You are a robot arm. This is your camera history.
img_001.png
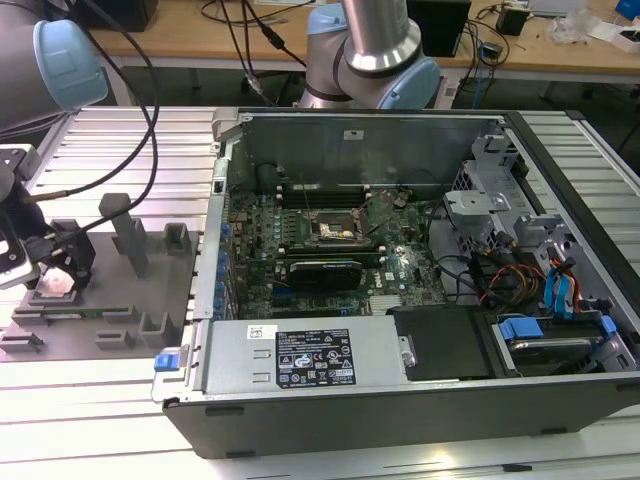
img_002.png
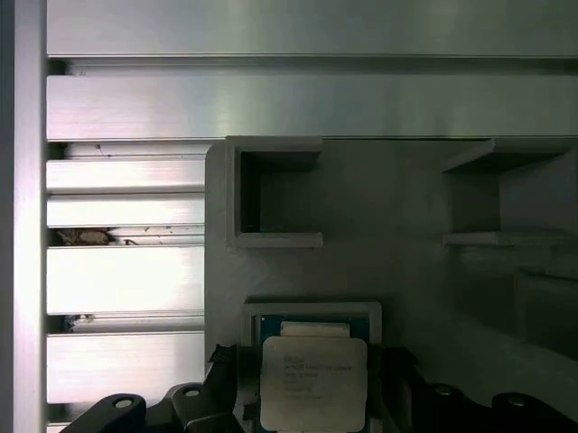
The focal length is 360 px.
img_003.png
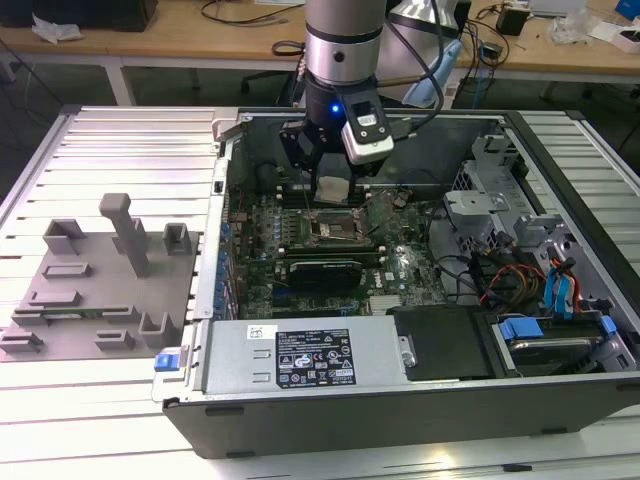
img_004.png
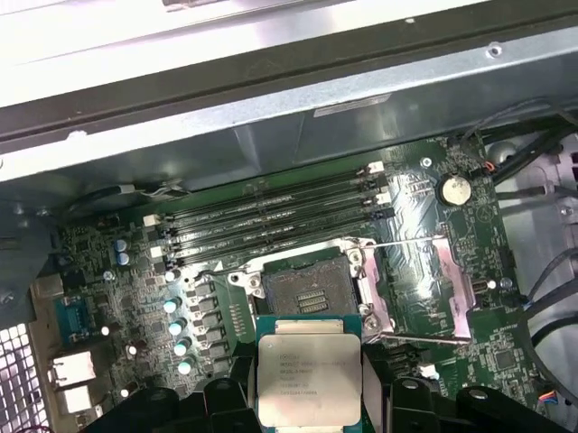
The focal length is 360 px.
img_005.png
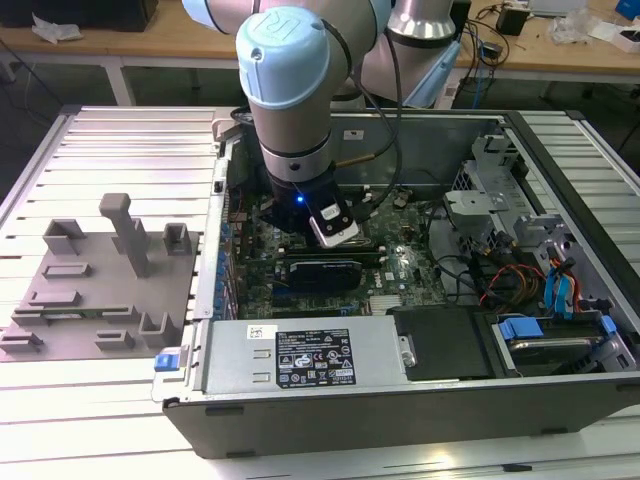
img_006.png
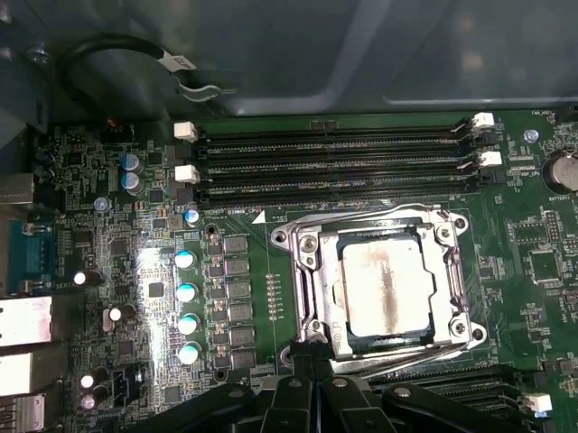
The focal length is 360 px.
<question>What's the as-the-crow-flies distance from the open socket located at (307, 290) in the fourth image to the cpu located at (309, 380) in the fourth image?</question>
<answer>~4.0 in</answer>
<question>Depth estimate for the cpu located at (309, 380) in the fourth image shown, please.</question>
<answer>~5.6 in</answer>
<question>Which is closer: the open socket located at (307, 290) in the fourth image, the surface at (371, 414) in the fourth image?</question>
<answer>the surface at (371, 414) in the fourth image</answer>
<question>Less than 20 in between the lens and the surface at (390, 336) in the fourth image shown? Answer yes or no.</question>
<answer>yes</answer>
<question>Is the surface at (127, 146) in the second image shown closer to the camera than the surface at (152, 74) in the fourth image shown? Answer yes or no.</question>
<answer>no</answer>
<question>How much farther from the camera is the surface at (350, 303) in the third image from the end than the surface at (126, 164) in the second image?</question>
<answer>3.0 in</answer>
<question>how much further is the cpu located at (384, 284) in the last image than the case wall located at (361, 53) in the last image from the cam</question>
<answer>~1.0 in</answer>
